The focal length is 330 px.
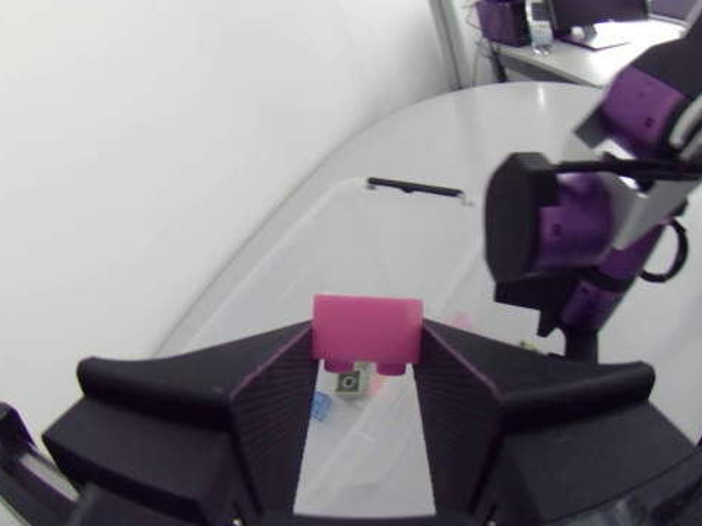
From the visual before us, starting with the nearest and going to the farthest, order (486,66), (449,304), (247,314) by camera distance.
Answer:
(449,304) → (247,314) → (486,66)

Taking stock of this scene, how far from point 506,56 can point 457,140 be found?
2.652 feet

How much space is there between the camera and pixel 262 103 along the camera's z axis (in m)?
0.631

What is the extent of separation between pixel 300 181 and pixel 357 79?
14.00 inches

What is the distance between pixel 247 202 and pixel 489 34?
4.002 ft

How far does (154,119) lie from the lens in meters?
0.464

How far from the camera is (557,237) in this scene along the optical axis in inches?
6.01

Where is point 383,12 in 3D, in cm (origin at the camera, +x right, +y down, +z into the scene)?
(9.8, -79.9, 83.7)

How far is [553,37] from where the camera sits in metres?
0.972

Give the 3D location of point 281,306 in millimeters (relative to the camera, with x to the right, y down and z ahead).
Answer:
(-72, 45, 336)

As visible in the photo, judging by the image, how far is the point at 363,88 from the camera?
2.821 ft

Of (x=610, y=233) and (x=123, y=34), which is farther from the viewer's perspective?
(x=123, y=34)

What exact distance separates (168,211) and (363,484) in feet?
1.748

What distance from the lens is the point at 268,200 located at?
714mm

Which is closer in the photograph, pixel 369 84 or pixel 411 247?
pixel 411 247

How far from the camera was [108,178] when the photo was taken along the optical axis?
430 mm

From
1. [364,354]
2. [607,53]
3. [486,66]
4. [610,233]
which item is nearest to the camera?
[364,354]

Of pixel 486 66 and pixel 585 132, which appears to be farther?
pixel 486 66

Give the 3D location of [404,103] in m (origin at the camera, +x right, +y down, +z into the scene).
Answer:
(0.181, -0.548, 1.033)

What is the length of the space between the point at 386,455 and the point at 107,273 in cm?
51.5

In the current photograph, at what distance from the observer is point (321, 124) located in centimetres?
77.7

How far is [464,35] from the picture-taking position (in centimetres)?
110.3

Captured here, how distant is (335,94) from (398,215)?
59.3cm
